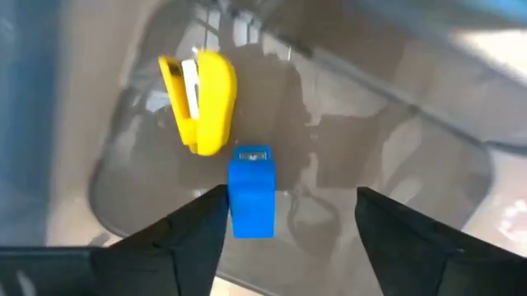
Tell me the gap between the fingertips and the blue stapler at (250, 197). Roughly 0.019 metres.
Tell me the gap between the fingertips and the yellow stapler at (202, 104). Roughly 0.051 metres.
